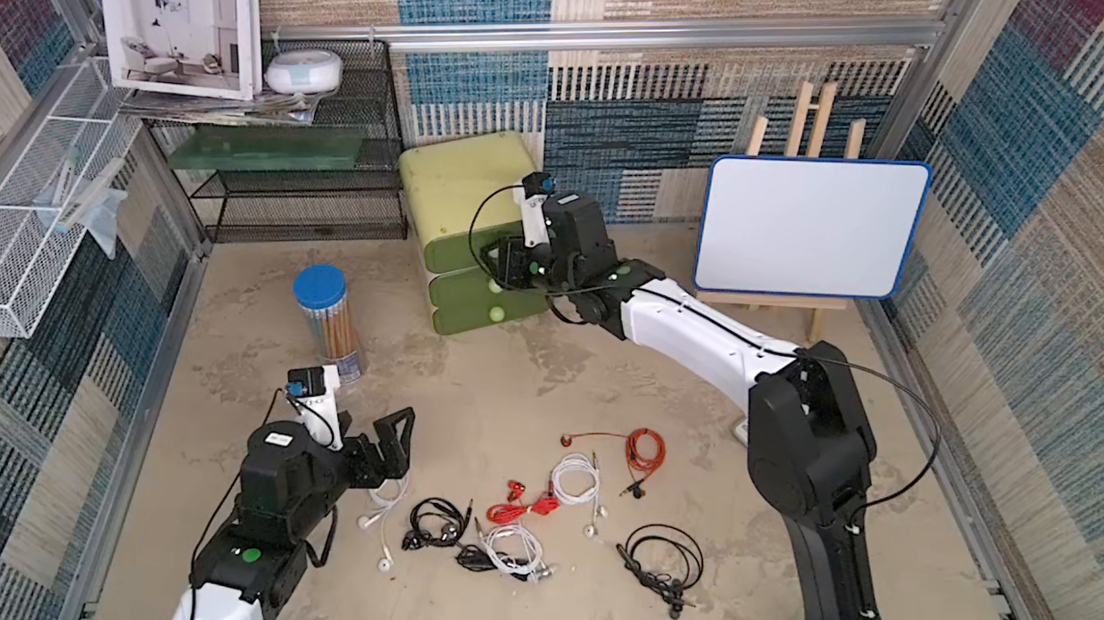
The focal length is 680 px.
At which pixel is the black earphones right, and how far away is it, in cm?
(668, 558), 86.5 cm
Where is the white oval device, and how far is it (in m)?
(301, 72), 0.879 m
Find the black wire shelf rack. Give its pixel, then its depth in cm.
(333, 178), 118.0 cm
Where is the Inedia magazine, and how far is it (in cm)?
(173, 35), 82.3 cm
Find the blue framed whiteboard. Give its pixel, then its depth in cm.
(845, 228), 97.6 cm
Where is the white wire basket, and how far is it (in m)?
(1, 269), 0.723 m
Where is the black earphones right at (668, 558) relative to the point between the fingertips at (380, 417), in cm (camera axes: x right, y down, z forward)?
36.0, 18.9, 4.1
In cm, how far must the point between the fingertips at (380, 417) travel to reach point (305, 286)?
20.8
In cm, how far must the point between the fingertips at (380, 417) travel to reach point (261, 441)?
21.4
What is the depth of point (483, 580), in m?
0.854
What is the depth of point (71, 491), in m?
0.897
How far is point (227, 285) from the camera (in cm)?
115.9
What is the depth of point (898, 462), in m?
0.948
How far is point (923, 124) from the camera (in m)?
1.046
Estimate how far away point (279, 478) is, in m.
0.603
